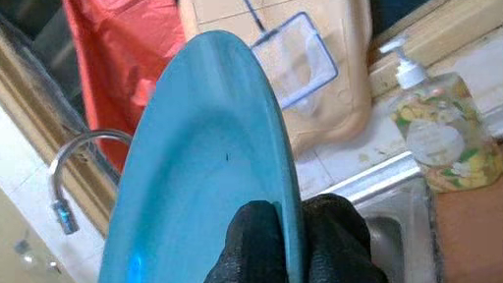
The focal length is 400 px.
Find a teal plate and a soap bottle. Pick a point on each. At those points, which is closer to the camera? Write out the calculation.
Teal plate: pixel (209, 153), depth ≈ 17.5 cm
Soap bottle: pixel (434, 116), depth ≈ 41.8 cm
Comparison: 17.5 < 41.8
Closer to the camera: teal plate
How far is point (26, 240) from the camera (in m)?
0.935
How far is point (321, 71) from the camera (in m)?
0.529
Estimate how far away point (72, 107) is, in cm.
84.8
